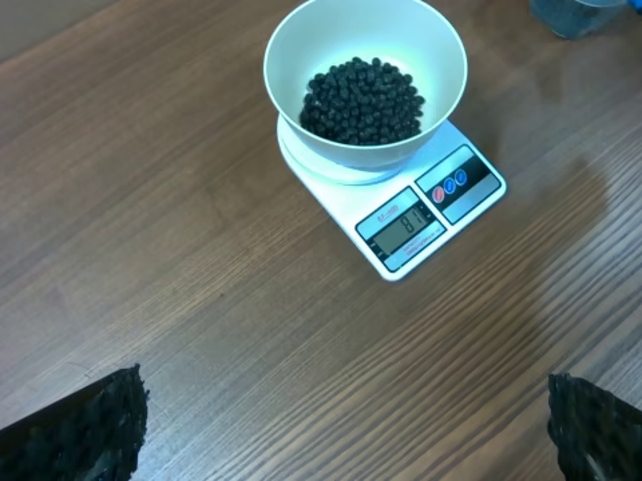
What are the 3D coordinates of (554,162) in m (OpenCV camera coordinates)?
(0.236, -0.079, 0.419)

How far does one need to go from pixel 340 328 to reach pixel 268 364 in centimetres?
6.9

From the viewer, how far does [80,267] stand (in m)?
0.425

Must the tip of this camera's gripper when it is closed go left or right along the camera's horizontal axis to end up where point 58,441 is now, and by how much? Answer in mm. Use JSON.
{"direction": "left", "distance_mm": 49}

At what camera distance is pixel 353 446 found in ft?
1.153

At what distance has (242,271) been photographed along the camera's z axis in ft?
1.341

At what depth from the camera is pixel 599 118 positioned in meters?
0.432

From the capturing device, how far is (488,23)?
48.4 centimetres

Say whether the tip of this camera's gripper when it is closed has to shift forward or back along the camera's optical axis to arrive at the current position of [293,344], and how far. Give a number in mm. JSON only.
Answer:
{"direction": "forward", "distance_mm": 288}

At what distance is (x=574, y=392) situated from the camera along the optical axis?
8.7cm

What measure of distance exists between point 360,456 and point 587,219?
30.2 cm

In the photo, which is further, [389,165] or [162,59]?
[162,59]

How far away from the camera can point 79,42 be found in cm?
51.7

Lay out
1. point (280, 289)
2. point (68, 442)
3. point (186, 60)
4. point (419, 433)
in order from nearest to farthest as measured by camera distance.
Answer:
point (68, 442) < point (419, 433) < point (280, 289) < point (186, 60)

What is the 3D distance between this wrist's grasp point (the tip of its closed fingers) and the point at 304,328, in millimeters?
296

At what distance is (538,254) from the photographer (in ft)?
1.279

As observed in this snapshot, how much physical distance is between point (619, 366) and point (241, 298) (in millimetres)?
338

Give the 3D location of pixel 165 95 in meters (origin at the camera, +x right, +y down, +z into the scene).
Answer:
(-0.167, -0.157, 0.483)

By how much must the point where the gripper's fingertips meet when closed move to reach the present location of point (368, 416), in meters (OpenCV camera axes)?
(0.033, 0.112, 0.263)

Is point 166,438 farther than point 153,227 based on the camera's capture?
No

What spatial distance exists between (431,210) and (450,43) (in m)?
0.144

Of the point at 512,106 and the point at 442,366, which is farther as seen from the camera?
the point at 512,106

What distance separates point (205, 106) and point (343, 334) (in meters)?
0.283

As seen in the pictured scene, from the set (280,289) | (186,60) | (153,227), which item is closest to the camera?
(280,289)

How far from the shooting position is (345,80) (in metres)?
0.407

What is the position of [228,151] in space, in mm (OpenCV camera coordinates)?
(-94, -91, 453)

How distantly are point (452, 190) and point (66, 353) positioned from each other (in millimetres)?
376
